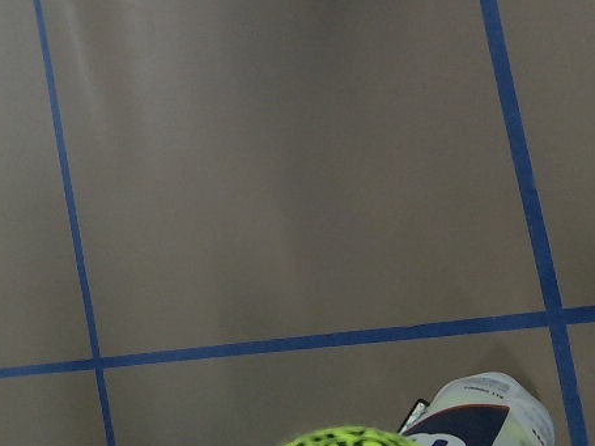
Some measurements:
the point at <272, 128> depth: 18.2 inches
depth at the point at <573, 217>: 14.4 inches
the point at <110, 310> → the point at <332, 270> length: 9.0 inches
